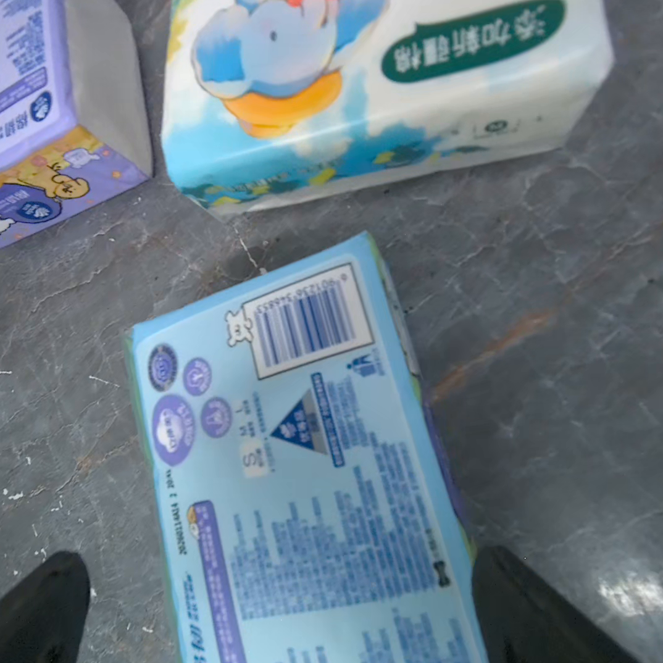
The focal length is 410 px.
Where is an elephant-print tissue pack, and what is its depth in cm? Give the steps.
Pixel: (347, 76)
Opposite edges: (165, 91), (596, 91)
Apparent span = 596 - 165 = 431 px
True span: about 13.9 cm
Depth = focal length * true span / apparent span = 410 * 13.9 / 431 = 13.2 cm
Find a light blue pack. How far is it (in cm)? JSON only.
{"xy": [318, 544], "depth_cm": 11.9}
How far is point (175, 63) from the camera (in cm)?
15.8
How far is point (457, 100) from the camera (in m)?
0.120
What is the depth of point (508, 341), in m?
0.157
